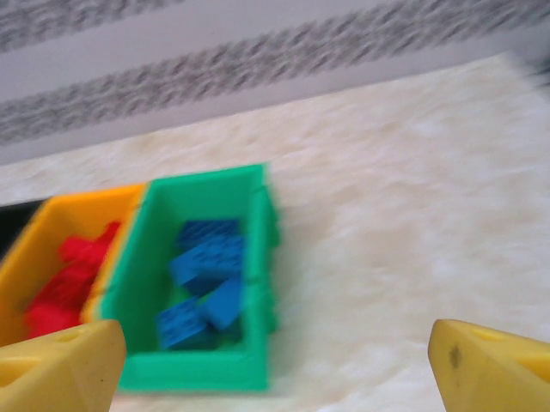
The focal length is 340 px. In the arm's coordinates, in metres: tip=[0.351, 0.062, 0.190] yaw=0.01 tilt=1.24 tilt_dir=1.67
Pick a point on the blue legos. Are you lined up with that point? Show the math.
Blue legos: pixel (202, 275)
Where the gripper would land if it went straight down: below the image
Error right in the image: about -0.099 m
Error up in the image: about 0.123 m
Image right, in the arm's axes = (cos(yaw), sin(yaw)) = (cos(0.01), sin(0.01)) = (1.000, 0.010)
Image up, in the arm's axes = (-sin(yaw), cos(yaw)) = (-0.010, 1.000)
Move = error right * image right + error up * image up = -0.099 * (1.000, 0.010) + 0.123 * (-0.010, 1.000) = (-0.100, 0.122) m
Target = tip + move = (0.351, 0.062) + (-0.100, 0.122) = (0.251, 0.184) m
Distance to move = sqrt((-0.100)^2 + 0.122^2) = 0.158 m
Lined up (within 0.02 m)? 0.158 >= 0.02, so no
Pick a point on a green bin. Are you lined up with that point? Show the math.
Green bin: pixel (262, 257)
Where the gripper would land if it went straight down: below the image
Error right in the image: about -0.037 m
Error up in the image: about 0.108 m
Image right, in the arm's axes = (cos(yaw), sin(yaw)) = (cos(0.01), sin(0.01)) = (1.000, 0.010)
Image up, in the arm's axes = (-sin(yaw), cos(yaw)) = (-0.010, 1.000)
Move = error right * image right + error up * image up = -0.037 * (1.000, 0.010) + 0.108 * (-0.010, 1.000) = (-0.038, 0.108) m
Target = tip + move = (0.351, 0.062) + (-0.038, 0.108) = (0.313, 0.170) m
Distance to move = sqrt((-0.038)^2 + 0.108^2) = 0.114 m
Lined up (within 0.02 m)? 0.114 >= 0.02, so no
